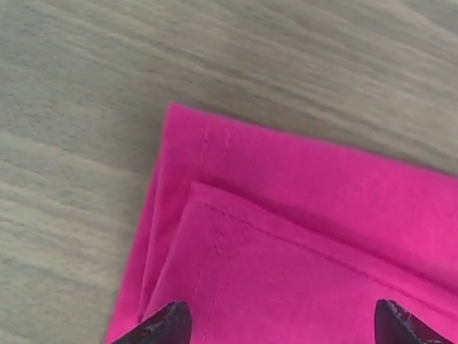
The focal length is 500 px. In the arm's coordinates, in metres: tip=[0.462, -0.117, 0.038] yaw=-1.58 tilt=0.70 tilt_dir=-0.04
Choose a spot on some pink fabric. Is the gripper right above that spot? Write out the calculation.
Pink fabric: at (272, 230)
Going straight down, the gripper lands at: (277, 288)
Offset right in the image ≈ -0.001 m
Offset up in the image ≈ 0.020 m
Image right, in the arm's axes = (cos(yaw), sin(yaw)) = (cos(-1.58), sin(-1.58)) = (-0.009, -1.000)
Image up, in the arm's axes = (-sin(yaw), cos(yaw)) = (1.000, -0.009)
Move = offset right × image right + offset up × image up = -0.001 × (-0.009, -1.000) + 0.020 × (1.000, -0.009) = (0.020, 0.001) m
Goal = tip + move = (0.462, -0.117) + (0.020, 0.001) = (0.482, -0.116) m
Distance to move = √(0.020² + 0.001²) = 0.02002 m
Lined up (within 0.02 m)? 0.02002 ≥ 0.02, so no
